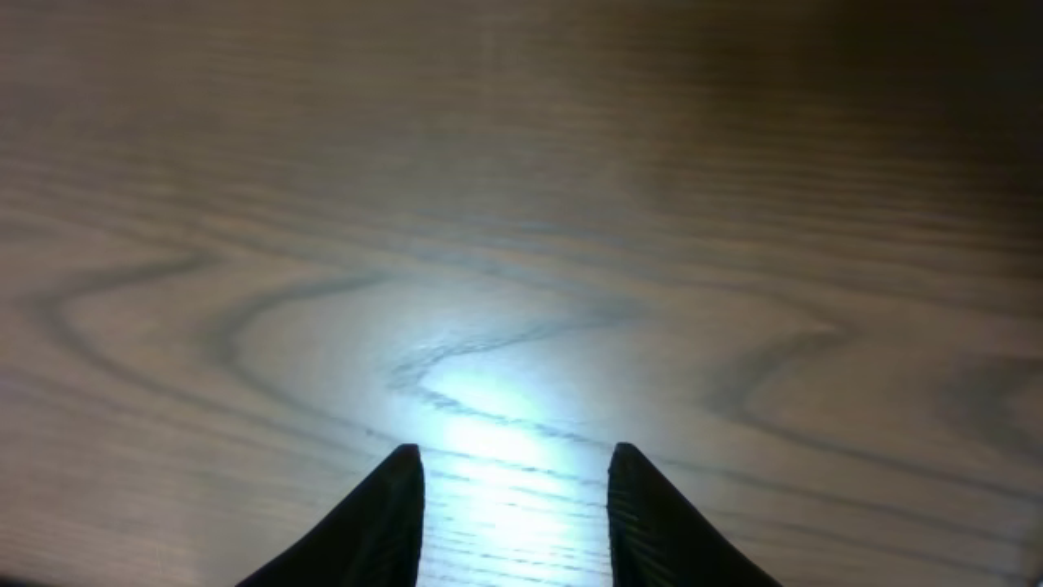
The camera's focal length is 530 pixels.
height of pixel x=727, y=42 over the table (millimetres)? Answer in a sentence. Pixel x=727, y=42 is 0 mm above the table.
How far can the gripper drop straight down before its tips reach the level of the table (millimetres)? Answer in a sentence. The fingertips are 136 mm off the table.
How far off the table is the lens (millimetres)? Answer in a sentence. The lens's height over the table is 223 mm.
